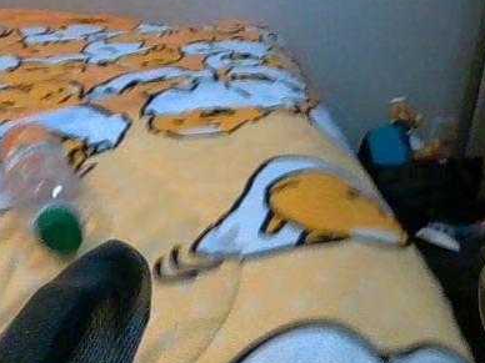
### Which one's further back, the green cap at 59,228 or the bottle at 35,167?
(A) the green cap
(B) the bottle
(B) the bottle

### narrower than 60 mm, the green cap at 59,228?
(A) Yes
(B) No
(A) Yes

